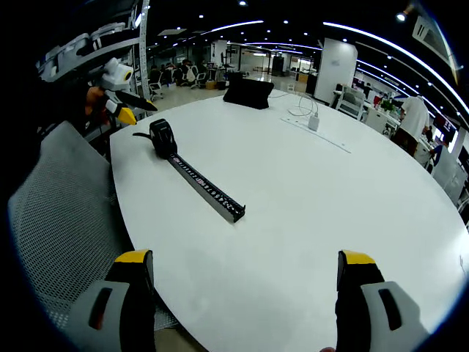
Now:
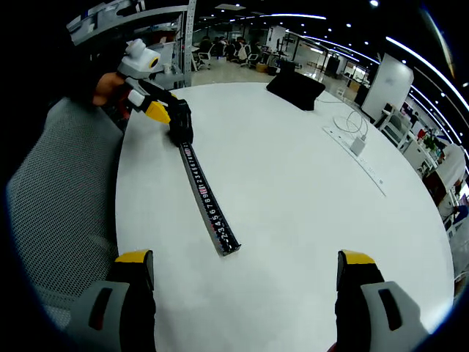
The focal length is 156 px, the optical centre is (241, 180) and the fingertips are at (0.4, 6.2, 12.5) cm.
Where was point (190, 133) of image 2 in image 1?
[174, 144]
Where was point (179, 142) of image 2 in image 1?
[166, 155]
